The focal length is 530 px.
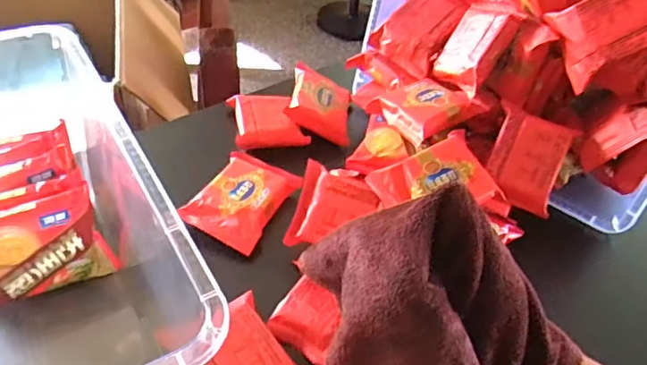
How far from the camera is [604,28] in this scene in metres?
0.43

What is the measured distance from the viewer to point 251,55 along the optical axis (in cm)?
233.8

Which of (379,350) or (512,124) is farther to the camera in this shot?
(512,124)

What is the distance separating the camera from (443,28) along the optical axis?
527 millimetres

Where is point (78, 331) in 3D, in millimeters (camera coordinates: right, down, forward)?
(-174, 106, 379)

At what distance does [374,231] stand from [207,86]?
431mm

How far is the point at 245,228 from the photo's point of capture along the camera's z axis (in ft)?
1.43

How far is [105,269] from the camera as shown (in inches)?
16.16

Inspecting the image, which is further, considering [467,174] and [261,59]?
[261,59]

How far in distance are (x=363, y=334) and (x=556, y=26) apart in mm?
331

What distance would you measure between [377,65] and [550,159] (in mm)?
186

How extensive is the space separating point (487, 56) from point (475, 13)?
0.06 meters

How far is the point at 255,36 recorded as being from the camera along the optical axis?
2.56 m

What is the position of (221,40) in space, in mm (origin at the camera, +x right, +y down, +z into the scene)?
(-118, -163, 616)

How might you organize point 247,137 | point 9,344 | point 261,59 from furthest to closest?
point 261,59
point 247,137
point 9,344

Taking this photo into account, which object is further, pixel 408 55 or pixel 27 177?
pixel 408 55

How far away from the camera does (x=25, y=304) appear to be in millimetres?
393

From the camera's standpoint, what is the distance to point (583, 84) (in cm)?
44.7

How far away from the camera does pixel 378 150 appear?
0.45 metres

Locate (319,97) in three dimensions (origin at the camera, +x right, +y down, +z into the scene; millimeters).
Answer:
(-4, -87, 551)

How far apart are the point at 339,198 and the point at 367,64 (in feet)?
0.56

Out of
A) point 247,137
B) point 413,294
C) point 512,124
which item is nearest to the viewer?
point 413,294
